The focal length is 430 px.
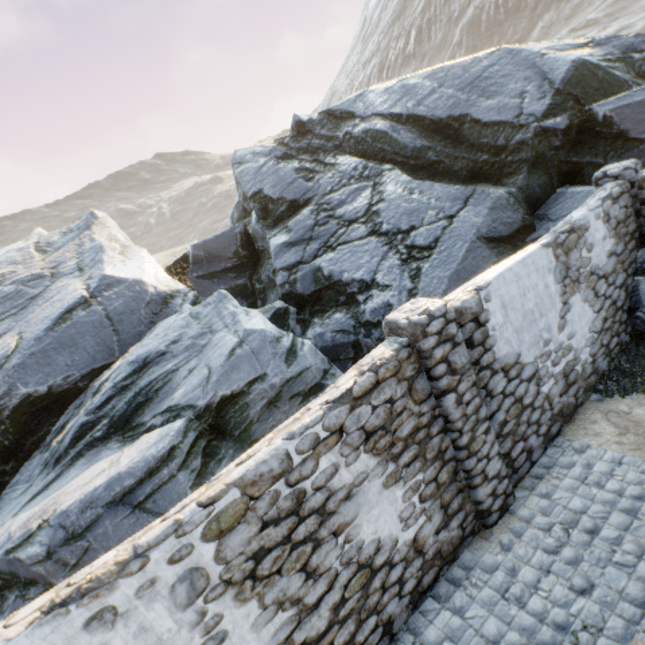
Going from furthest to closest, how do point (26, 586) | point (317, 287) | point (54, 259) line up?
1. point (54, 259)
2. point (317, 287)
3. point (26, 586)

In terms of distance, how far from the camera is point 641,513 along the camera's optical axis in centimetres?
506

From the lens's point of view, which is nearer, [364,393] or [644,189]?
[364,393]

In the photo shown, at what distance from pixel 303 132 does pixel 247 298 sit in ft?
20.8

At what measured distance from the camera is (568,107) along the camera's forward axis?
1035 centimetres

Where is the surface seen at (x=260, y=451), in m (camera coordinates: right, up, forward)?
(-0.58, -1.25, 4.30)

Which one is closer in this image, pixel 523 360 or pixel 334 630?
pixel 334 630

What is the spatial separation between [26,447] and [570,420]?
39.6ft

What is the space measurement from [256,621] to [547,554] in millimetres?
3519

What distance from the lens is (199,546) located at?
3.90 meters

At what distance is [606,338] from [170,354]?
8.77 metres

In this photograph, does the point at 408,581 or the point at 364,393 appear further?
the point at 408,581

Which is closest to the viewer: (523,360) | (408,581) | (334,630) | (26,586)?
(334,630)

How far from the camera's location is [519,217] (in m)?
9.44

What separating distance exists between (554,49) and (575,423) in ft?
36.7

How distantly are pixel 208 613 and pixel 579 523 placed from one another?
14.8 ft

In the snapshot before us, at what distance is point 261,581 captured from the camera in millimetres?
4218

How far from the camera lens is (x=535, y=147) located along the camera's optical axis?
1002 centimetres

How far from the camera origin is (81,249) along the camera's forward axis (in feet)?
50.0

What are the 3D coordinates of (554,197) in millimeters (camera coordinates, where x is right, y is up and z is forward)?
(5774, 3117, 10151)

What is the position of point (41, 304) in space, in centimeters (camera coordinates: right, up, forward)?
(-801, 53, 1316)

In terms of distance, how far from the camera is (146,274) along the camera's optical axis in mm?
13446

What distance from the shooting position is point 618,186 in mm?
7474
